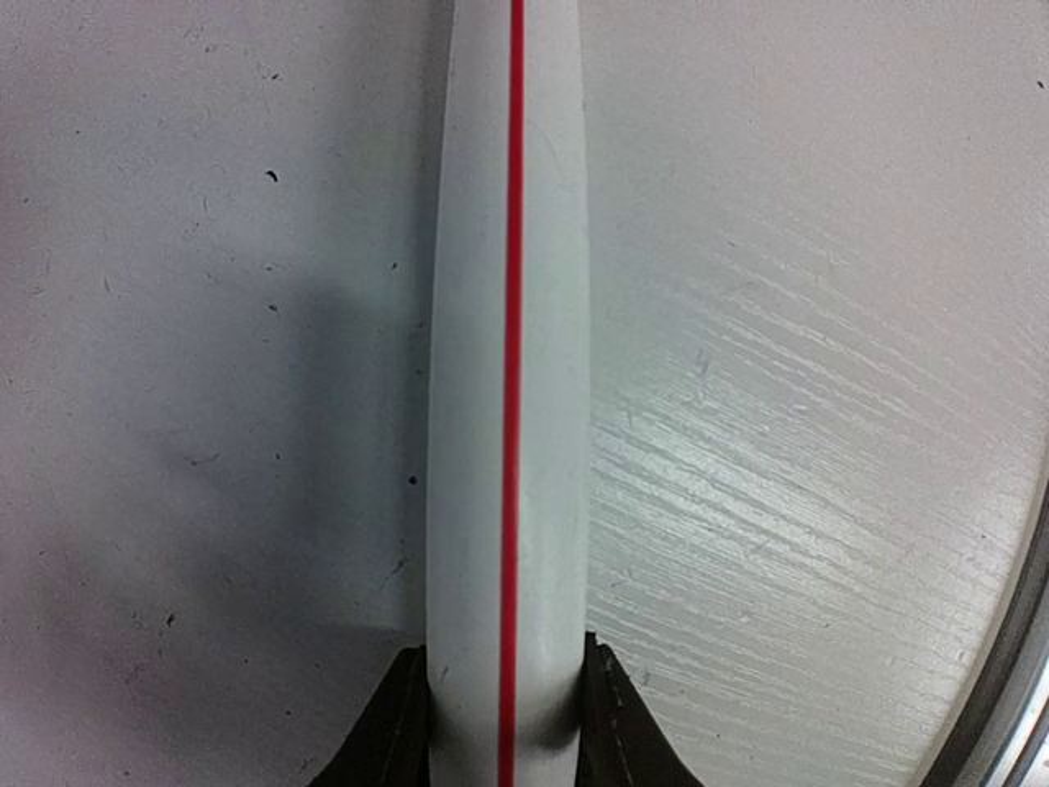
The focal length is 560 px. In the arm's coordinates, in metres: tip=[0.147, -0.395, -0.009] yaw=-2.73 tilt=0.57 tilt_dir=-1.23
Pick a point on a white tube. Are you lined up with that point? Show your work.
White tube: pixel (467, 599)
Going straight down, the gripper lands at: (512, 664)
Offset right in the image ≈ -0.008 m
Offset up in the image ≈ 0.018 m
Image right, in the arm's axes = (cos(yaw), sin(yaw)) = (cos(-2.73), sin(-2.73)) = (-0.916, -0.400)
Image up, in the arm's axes = (-sin(yaw), cos(yaw)) = (0.400, -0.916)
Move = offset right * image right + offset up * image up = -0.008 * (-0.916, -0.400) + 0.018 * (0.400, -0.916) = (0.015, -0.013) m
Target = tip + move = (0.147, -0.395) + (0.015, -0.013) = (0.162, -0.408) m
Length of the move = sqrt(0.015^2 + (-0.013)^2) = 0.01985 m
Lined up (within 0.02 m)? 0.01985 < 0.02, so yes
